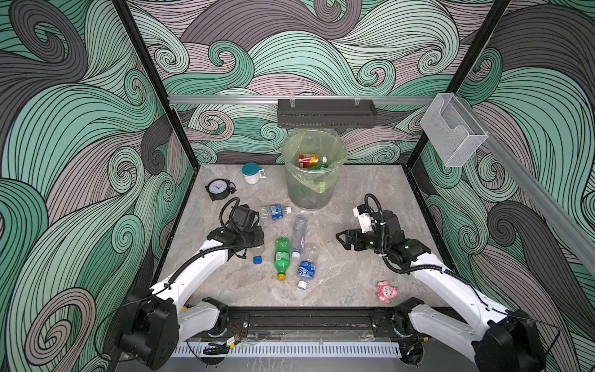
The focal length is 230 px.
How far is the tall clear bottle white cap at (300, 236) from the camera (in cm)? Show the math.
Edge pixels: (297, 258), (303, 215)
Real span ≈ 18.9 cm
Span in the image = sqrt((303 - 297)^2 + (258 - 215)^2) = 43 px
Distance = focal length * real span / span in the image = 230 * 18.9 / 43 = 101.1 cm
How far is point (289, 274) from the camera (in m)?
0.861
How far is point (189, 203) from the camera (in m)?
1.082
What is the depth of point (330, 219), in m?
1.014
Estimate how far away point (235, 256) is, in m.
0.673
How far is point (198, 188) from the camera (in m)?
1.137
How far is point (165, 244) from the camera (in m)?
0.990
